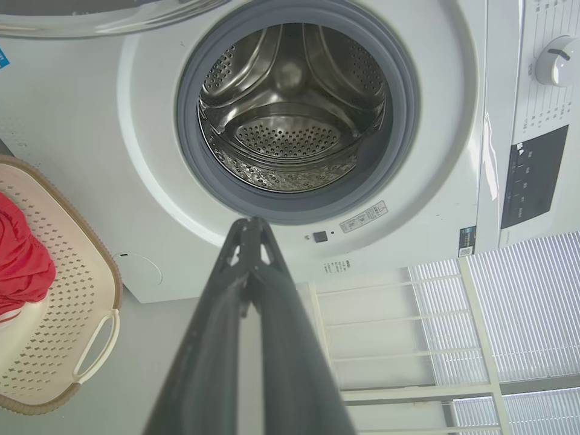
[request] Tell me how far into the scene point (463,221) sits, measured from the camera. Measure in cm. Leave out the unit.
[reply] 51
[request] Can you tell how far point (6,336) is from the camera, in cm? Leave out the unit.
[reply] 40
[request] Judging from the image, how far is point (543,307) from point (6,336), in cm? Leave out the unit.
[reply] 224
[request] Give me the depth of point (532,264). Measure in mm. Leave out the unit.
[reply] 1761
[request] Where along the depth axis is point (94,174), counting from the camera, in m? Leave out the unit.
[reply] 0.46
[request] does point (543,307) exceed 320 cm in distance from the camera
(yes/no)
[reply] No
